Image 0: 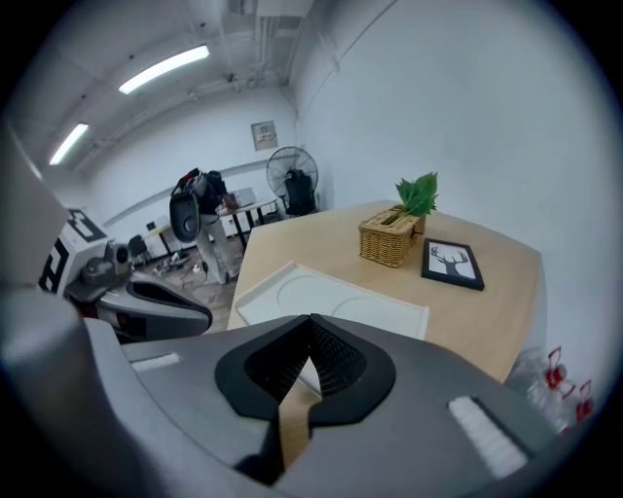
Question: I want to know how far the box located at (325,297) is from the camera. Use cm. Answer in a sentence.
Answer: The box located at (325,297) lies at roughly 21.0 centimetres from the camera.

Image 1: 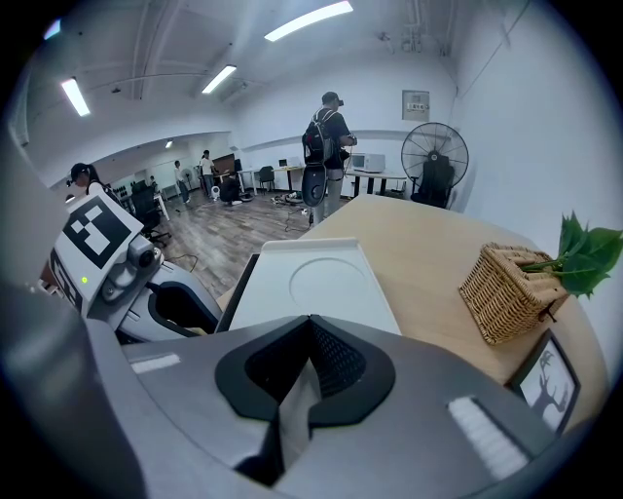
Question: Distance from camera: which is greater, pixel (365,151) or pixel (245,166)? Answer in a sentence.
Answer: From the camera's viewpoint, the farther of pixel (365,151) and pixel (245,166) is pixel (245,166).

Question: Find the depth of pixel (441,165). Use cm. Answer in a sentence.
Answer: The distance from the camera to pixel (441,165) is 140.5 centimetres.

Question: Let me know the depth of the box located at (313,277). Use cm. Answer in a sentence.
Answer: Along the camera's viewing axis, the box located at (313,277) is 15.8 centimetres out.

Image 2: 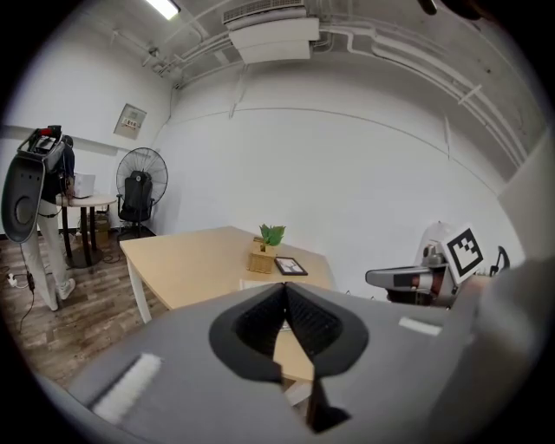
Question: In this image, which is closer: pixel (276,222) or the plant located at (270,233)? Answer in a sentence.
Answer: Weighing pixel (276,222) against the plant located at (270,233) for camera distance, the nearer is the plant located at (270,233).

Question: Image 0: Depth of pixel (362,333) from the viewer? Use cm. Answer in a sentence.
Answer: Seen from the camera, pixel (362,333) lies at a depth of 7.0 centimetres.

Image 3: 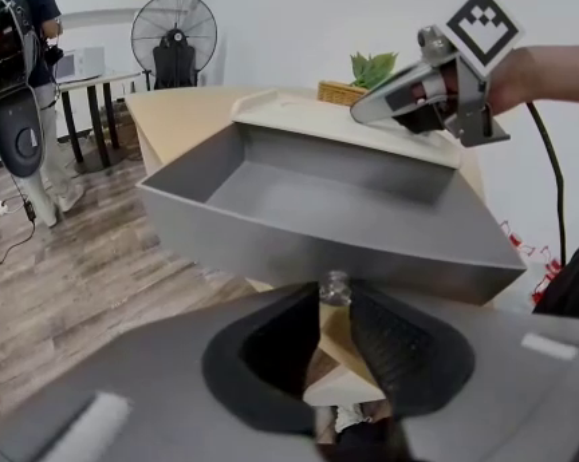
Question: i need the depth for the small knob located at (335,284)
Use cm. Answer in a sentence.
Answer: The distance from the camera to the small knob located at (335,284) is 11.2 centimetres.

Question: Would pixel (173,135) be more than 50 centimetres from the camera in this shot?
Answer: nope

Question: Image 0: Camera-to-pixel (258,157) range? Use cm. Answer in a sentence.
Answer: Seen from the camera, pixel (258,157) lies at a depth of 251.6 centimetres.

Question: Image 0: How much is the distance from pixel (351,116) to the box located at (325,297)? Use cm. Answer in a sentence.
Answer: Measured point to point, pixel (351,116) and the box located at (325,297) are 154.1 centimetres apart.

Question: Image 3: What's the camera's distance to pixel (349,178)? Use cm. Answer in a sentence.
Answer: Pixel (349,178) lies at roughly 20.6 centimetres from the camera.

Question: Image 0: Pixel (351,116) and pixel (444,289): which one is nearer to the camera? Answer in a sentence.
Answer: Pixel (351,116) and pixel (444,289) differ in depth, and the closer of them is pixel (444,289).

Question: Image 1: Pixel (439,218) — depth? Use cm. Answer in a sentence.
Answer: Pixel (439,218) is at a depth of 46.1 centimetres.

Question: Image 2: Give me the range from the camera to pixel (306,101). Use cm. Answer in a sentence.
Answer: From where the picture was taken, pixel (306,101) is about 107.6 centimetres away.

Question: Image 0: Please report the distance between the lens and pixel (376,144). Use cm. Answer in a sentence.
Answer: From the lens, pixel (376,144) is about 94.3 centimetres away.

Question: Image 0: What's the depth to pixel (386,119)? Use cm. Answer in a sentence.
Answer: Pixel (386,119) is at a depth of 75.6 centimetres.

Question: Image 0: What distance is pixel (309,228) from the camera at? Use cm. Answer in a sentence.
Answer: The distance from the camera to pixel (309,228) is 69.4 centimetres.

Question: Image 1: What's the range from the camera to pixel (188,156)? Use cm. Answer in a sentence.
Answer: Measured from the camera, pixel (188,156) is 372.6 centimetres away.

